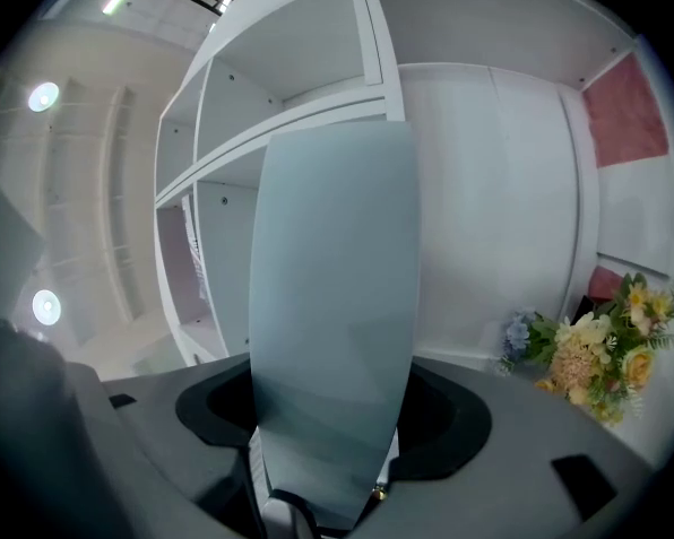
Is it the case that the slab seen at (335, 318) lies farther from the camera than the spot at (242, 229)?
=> no
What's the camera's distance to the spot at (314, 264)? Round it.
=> approximately 0.06 m
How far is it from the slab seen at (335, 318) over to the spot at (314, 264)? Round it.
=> approximately 0.02 m
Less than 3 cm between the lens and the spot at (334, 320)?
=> no
